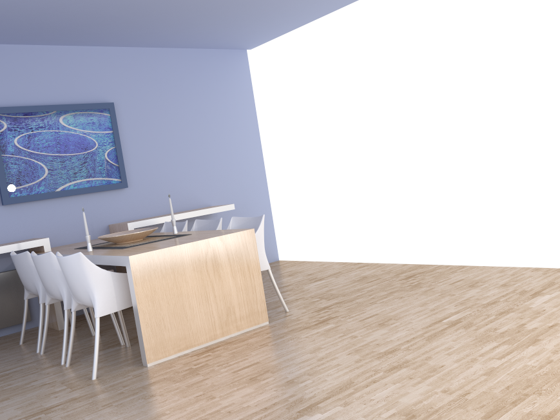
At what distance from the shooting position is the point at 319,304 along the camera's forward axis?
4603mm

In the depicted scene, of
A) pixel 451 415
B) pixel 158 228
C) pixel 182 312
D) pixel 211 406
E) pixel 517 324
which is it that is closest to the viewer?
pixel 451 415

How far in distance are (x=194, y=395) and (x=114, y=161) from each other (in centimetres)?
353

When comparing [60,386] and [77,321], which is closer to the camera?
[60,386]

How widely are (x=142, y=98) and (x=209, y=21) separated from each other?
3.83 ft

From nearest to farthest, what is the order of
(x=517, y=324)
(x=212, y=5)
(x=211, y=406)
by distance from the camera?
(x=211, y=406)
(x=517, y=324)
(x=212, y=5)

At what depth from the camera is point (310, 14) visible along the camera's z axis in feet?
19.8

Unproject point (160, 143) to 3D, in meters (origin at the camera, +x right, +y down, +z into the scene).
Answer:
(-1.34, -0.74, 6.34)

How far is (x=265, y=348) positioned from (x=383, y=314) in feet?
3.03

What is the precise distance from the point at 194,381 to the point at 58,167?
126 inches

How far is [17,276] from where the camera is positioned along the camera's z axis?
5226 mm

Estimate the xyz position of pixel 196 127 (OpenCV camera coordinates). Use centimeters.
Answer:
(-98, -97, 665)

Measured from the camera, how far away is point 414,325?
3653 mm

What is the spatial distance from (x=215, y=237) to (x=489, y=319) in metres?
1.85

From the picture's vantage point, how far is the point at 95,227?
5.81m

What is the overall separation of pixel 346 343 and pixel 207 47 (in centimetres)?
445

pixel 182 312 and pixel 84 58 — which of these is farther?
pixel 84 58

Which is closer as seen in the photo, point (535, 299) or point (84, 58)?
point (535, 299)

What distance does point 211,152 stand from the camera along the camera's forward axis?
22.2ft

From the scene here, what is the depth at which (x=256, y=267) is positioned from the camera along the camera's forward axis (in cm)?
418

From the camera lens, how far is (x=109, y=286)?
362 centimetres

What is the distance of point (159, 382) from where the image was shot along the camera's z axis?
10.7 ft

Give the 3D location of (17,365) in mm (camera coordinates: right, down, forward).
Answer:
(-1913, 1132, 4091)
